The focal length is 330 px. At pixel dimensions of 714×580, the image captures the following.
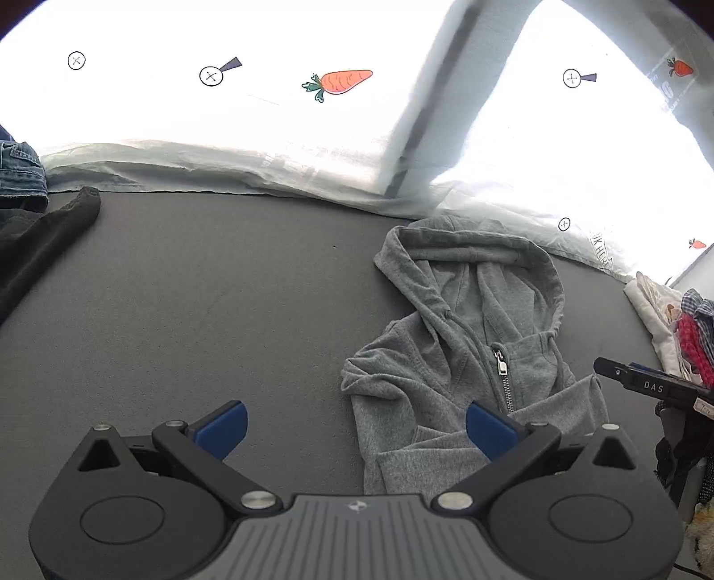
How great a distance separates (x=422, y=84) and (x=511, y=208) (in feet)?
0.83

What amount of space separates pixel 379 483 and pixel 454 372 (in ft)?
0.40

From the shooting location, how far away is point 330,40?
0.778 ft

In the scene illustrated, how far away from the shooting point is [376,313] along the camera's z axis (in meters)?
0.32

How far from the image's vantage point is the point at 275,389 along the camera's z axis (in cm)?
24.7

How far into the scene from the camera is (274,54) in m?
0.25

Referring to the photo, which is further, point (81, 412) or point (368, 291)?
point (368, 291)

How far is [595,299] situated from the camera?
1.553 ft

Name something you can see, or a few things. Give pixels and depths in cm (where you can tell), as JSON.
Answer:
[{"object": "zipper", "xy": [502, 370], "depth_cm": 29.6}, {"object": "dark garment", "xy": [40, 246]}, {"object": "grey zip hoodie", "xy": [469, 348], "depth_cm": 28.2}, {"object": "dark grey mat", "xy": [201, 290], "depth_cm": 27.6}]

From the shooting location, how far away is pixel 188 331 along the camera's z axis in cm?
25.1

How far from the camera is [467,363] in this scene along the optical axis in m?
0.28

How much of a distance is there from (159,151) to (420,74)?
12.70 inches

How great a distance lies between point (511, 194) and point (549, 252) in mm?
143

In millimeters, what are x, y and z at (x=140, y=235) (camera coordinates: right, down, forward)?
(-227, -95, 289)

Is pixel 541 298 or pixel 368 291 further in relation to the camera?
pixel 541 298

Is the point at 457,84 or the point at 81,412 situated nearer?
the point at 81,412

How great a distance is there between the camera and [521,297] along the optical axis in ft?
1.23

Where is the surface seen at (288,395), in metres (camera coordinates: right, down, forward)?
(-0.051, 0.054, 0.248)
